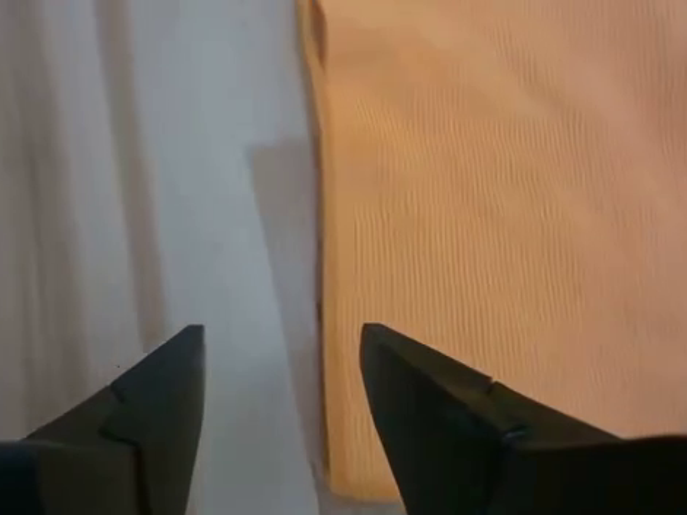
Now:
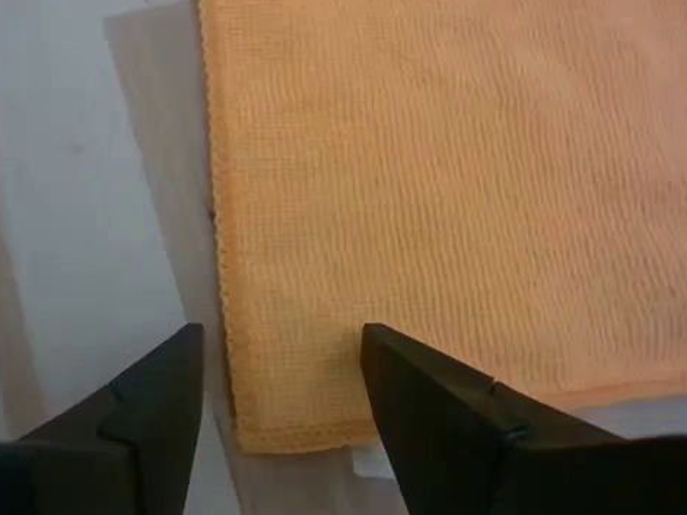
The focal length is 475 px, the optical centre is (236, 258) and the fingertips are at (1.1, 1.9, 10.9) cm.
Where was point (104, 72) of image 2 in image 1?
[244, 191]
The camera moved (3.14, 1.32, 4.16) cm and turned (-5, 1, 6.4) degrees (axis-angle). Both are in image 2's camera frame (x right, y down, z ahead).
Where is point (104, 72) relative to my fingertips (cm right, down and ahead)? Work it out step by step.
In image 1: (244, 191)
Lens distortion: small
Corrected for the turn = (244, 191) rotated by (5, -1, -6.4) degrees = (226, 148)
Shift in x = 226 - 104 = 122 px
Pixels from centre = 226 - 236 = -10 px
Depth = (focal length * move right - pixels from centre * move ahead) / shift = (475 * 3.14 - (-10) * 4.16) / 122 = (1491.5 - (-41.6)) / 122 = 1533.1 / 122 = 12.6 cm
Right of the camera = (x - centre x) * depth / focal length = (104 - 236) * 12.6 / 475 = -3.5 cm
Down from the camera = (y - centre y) * depth / focal length = (72 - 258) * 12.6 / 475 = -4.9 cm
From the fingertips = (right, down, depth) - fingertips = (-3.5, -4.9, 12.6) - (1.1, 1.9, 10.9) = (-4.6, -6.8, 1.7) cm
Would the fingertips close on that exact spot? no
